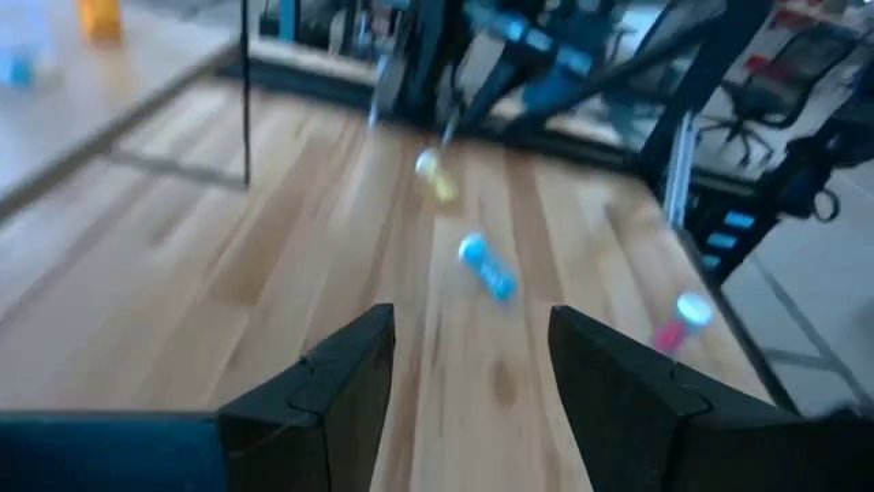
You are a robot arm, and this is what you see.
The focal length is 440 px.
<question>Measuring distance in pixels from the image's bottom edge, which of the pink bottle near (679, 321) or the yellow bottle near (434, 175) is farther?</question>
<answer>the yellow bottle</answer>
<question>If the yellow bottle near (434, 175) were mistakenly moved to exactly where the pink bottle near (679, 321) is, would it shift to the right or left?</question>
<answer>right</answer>
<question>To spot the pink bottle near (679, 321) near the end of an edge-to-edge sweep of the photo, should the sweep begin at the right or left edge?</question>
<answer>left</answer>
